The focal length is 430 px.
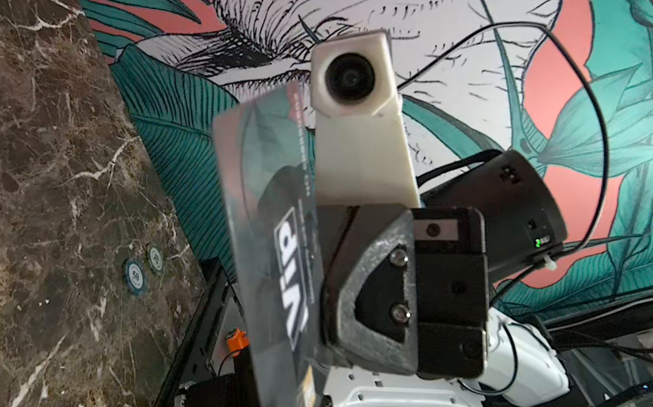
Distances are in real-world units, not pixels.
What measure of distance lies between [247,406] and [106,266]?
0.612ft

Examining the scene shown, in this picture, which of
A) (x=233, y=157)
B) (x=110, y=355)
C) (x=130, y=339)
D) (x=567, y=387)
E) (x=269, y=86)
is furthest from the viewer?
(x=269, y=86)

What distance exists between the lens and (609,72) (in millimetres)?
676

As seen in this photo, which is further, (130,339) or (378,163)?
(130,339)

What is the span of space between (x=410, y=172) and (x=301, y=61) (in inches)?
18.45

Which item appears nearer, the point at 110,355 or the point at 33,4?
the point at 110,355

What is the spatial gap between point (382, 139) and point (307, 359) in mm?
121

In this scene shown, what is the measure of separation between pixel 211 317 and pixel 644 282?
2.105 ft

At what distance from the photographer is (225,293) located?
702 mm

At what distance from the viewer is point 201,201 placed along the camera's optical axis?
0.693m

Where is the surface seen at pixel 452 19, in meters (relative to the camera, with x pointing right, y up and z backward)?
(0.162, 0.238, -0.645)

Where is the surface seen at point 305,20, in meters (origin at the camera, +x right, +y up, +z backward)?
(-0.035, 0.249, -0.631)

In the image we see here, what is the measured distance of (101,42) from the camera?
61.9 centimetres

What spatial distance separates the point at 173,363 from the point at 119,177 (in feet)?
0.698

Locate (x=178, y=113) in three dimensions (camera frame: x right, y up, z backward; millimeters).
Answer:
(-237, 136, -653)

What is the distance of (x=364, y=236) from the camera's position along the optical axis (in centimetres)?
17.1

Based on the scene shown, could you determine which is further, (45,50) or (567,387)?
(567,387)

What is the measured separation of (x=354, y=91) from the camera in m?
0.200

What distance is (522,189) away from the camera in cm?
27.1

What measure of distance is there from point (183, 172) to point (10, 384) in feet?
1.506

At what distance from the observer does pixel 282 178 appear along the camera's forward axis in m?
0.103

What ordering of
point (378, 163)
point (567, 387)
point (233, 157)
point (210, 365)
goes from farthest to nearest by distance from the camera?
point (210, 365)
point (567, 387)
point (378, 163)
point (233, 157)

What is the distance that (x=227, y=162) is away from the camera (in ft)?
0.250
